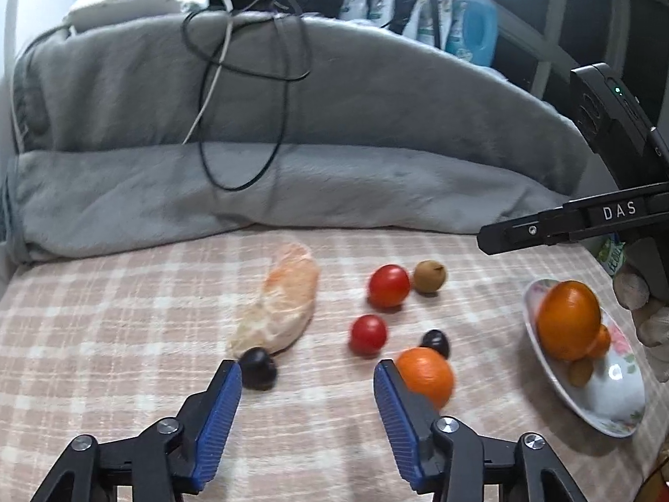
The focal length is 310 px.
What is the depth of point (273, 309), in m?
0.187
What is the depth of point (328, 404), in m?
0.167
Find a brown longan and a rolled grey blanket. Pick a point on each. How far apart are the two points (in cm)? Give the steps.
Brown longan: at (430, 275), depth ≈ 23.1 cm
Rolled grey blanket: at (264, 191), depth ≈ 25.1 cm
Offset across the image ≈ 15.2 cm
Depth offset = 25.1 - 23.1 = 2.0 cm
Total distance = √(offset across the image² + depth offset²) = √(15.2² + 2.0²) = 15.3 cm
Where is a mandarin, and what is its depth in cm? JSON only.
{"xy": [429, 375], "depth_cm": 15.2}
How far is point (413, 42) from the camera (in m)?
0.224
